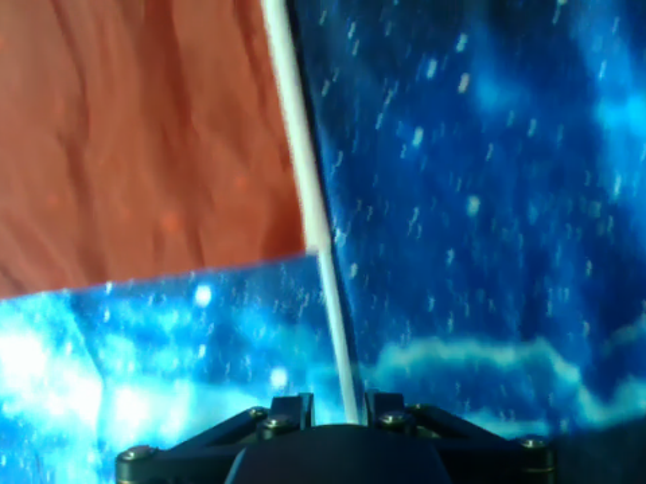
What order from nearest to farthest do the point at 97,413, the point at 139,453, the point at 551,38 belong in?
the point at 139,453, the point at 551,38, the point at 97,413

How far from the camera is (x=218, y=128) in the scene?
0.905 ft

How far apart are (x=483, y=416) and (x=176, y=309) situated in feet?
0.485

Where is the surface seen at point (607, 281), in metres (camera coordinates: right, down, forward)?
(0.118, 0.017, 0.250)

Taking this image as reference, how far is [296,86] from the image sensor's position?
0.265 m

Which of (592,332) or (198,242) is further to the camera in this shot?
(198,242)

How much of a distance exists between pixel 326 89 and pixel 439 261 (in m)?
0.090

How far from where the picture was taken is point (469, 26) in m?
0.250

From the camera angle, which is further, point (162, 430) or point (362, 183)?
point (162, 430)

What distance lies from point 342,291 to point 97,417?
13.7cm

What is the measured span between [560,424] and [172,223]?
194mm

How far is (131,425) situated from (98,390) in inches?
0.91

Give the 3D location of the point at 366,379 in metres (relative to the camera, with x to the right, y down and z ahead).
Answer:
(0.020, 0.062, 0.274)

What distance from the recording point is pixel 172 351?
0.291m

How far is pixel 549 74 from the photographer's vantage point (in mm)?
245

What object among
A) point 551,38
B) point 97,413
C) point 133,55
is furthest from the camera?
point 97,413

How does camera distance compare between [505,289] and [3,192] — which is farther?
[3,192]

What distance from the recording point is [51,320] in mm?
302

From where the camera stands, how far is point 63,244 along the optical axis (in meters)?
0.296

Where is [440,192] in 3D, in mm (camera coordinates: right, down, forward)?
(51, -21, 260)

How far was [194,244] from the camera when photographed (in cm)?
28.4

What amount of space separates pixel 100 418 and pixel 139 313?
5.7cm

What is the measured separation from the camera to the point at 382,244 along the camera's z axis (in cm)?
26.7
